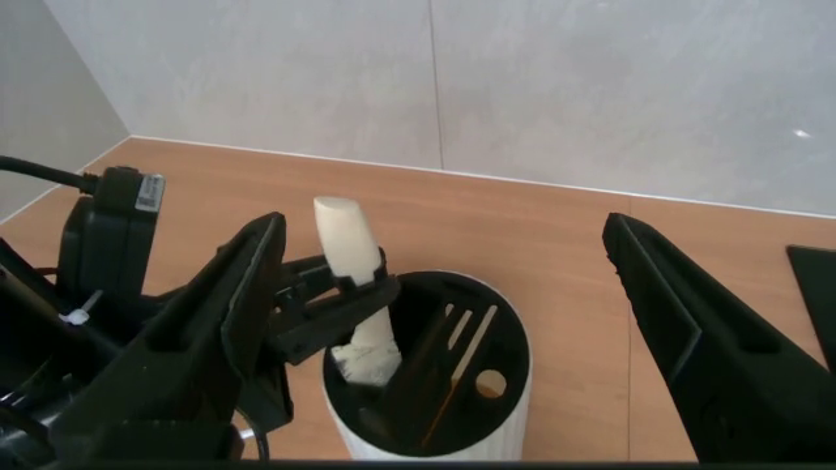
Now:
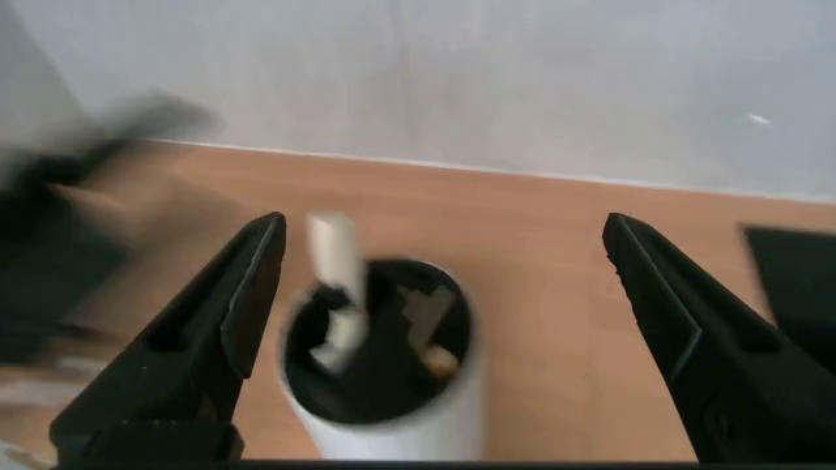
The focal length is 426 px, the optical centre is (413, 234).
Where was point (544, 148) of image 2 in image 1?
[576, 159]
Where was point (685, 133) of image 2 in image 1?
[727, 148]
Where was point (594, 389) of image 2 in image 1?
[630, 413]
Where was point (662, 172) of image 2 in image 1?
[701, 188]
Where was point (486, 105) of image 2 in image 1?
[519, 114]
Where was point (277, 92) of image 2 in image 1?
[306, 97]
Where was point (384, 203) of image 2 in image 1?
[410, 211]
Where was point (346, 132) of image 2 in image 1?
[374, 139]
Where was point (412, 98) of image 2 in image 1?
[442, 106]
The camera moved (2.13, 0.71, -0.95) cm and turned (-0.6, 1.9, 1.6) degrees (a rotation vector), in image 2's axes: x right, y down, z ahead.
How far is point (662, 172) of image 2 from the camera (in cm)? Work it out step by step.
In image 1: (701, 188)
Lens distortion: small
Without the rotation = (701, 188) rotated by (0.6, -1.9, -1.6) degrees = (680, 177)
Parallax in x = 680 - 662 = 18 px
Pixels from centre = 680 - 413 = 267 px
Depth = (focal length * move right - pixels from centre * move ahead) / parallax = (426 * 2.13 - 267 * (-0.95)) / 18 = (907.38 - (-253.65)) / 18 = 1161.03 / 18 = 64.5 cm
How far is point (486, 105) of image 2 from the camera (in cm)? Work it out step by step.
In image 1: (519, 114)
Lens distortion: small
Without the rotation = (519, 114) rotated by (0.6, -1.9, -1.6) degrees = (501, 107)
Parallax in x = 501 - 486 = 15 px
Pixels from centre = 501 - 413 = 88 px
Depth = (focal length * move right - pixels from centre * move ahead) / parallax = (426 * 2.13 - 88 * (-0.95)) / 15 = (907.38 - (-83.6)) / 15 = 990.98 / 15 = 66.1 cm
